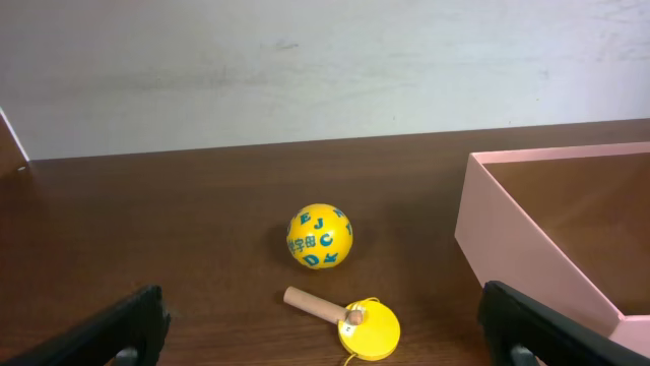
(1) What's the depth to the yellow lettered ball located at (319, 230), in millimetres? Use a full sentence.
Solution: Measured from the camera, the yellow lettered ball located at (319, 230) is 321 millimetres away.
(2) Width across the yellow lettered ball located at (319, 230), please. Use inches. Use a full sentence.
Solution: The real-world width of the yellow lettered ball located at (319, 230) is close to 2.5 inches.
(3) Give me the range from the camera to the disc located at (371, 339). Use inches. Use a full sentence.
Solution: The disc located at (371, 339) lies at roughly 10.1 inches from the camera.
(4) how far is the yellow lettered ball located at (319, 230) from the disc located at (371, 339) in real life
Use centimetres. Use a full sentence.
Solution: The yellow lettered ball located at (319, 230) lies at a distance from the disc located at (371, 339) of about 10.8 centimetres.
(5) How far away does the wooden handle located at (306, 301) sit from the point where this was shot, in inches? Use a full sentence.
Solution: The wooden handle located at (306, 301) has a depth from the camera of 11.2 inches.
